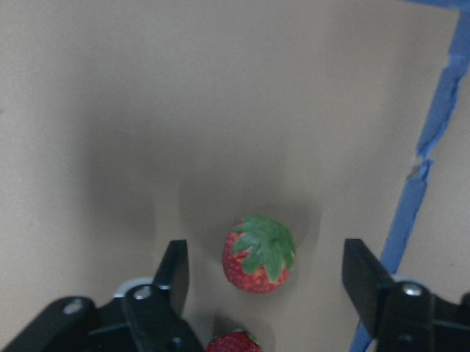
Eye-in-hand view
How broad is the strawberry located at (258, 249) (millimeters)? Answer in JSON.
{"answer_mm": 29}

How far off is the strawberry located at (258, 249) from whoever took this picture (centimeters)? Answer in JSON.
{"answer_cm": 13.8}

